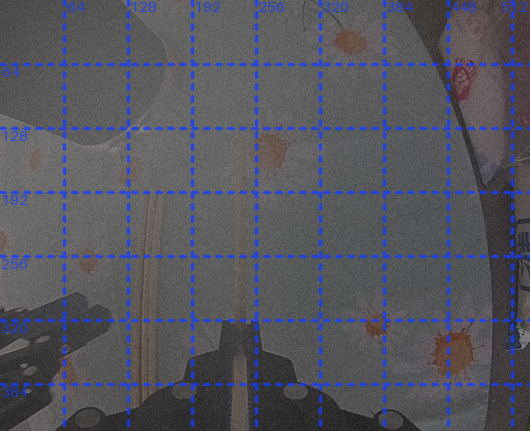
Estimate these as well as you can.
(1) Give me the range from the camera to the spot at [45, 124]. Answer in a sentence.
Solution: The z-distance from the camera to the spot at [45, 124] is 15.8 cm.
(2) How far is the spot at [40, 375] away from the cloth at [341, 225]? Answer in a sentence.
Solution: The distance separating the spot at [40, 375] and the cloth at [341, 225] is roughly 17.0 cm.
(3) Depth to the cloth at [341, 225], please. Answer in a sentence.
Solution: The distance from the camera to the cloth at [341, 225] is 16.6 cm.
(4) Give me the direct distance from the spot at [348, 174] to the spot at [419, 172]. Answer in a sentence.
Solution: Measured point to point, the spot at [348, 174] and the spot at [419, 172] are 4.3 cm apart.
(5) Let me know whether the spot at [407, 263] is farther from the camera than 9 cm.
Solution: Yes.
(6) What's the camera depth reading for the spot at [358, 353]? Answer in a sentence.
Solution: In this image, the depth of the spot at [358, 353] is roughly 15.4 cm.
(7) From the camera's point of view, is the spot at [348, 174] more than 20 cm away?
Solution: No.
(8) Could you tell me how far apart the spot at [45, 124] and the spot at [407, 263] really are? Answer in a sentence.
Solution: The actual distance between the spot at [45, 124] and the spot at [407, 263] is close to 23.6 cm.
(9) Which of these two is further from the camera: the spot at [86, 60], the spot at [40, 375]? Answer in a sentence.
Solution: Between the spot at [86, 60] and the spot at [40, 375], the object deeper in the scene is the spot at [86, 60].
